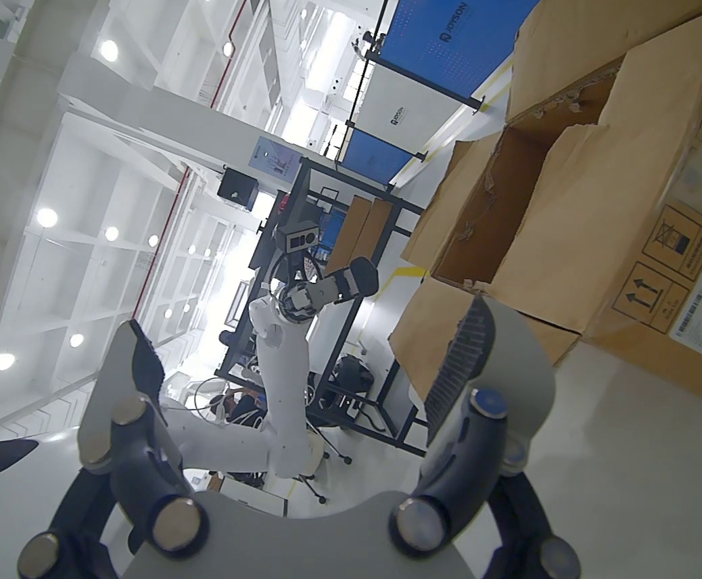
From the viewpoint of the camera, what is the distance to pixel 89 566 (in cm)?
5.5

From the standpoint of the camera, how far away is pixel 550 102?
0.38 metres

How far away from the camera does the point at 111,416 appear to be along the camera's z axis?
70 millimetres

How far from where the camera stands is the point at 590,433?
36.0 cm

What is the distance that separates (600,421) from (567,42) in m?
0.40

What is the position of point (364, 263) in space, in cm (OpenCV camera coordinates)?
(1.7, -3.2, 48.2)

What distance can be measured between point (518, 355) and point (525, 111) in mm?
452

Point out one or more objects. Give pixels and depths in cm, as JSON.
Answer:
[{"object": "box", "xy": [575, 228], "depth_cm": 25.2}]

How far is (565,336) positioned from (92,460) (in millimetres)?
258

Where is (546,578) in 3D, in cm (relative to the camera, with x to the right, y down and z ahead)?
(3.7, 5.5, 6.2)

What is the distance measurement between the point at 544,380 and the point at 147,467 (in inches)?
3.53

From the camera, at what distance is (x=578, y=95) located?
0.34m

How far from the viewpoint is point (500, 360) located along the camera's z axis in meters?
0.08

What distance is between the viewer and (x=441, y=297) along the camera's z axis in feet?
1.41

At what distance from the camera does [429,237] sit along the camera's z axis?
0.58m

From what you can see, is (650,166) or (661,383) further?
(661,383)

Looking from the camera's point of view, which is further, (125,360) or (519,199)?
(519,199)

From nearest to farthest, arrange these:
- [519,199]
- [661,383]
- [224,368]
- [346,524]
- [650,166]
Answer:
[346,524]
[650,166]
[661,383]
[519,199]
[224,368]
